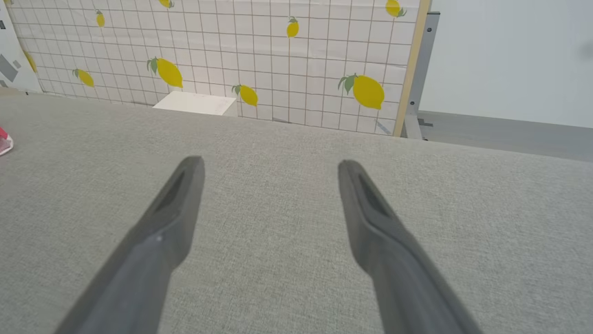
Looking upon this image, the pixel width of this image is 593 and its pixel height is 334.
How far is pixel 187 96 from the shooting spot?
38.92 inches

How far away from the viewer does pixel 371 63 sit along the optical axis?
840 mm

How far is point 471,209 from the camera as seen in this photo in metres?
0.318

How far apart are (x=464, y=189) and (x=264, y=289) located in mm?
216

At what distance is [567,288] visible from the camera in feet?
0.842

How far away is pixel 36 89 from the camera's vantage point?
3.777 ft

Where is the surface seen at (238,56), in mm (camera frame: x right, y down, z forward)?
(-157, -304, 903)

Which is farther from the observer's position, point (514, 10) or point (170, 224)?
point (514, 10)

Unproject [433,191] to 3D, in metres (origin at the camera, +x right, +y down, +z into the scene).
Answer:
(0.128, 0.022, 0.337)

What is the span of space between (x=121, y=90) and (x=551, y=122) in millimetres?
1301

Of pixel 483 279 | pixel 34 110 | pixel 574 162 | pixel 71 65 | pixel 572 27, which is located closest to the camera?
pixel 483 279

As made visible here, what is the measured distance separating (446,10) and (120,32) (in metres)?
0.912

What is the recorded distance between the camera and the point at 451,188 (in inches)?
13.50

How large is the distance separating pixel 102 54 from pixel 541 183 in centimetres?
112.1

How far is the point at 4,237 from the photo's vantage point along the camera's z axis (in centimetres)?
26.4

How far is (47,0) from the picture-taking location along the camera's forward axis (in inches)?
36.07

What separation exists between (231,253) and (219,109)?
28.36 inches

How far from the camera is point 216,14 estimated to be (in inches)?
33.24

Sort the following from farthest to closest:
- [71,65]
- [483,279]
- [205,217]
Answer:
[71,65] > [205,217] > [483,279]

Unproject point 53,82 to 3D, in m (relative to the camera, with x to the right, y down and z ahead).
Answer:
(-0.871, -0.298, 1.110)

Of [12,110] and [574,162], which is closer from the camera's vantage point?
[574,162]

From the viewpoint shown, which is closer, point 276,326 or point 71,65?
point 276,326

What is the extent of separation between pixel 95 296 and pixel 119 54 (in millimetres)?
1114
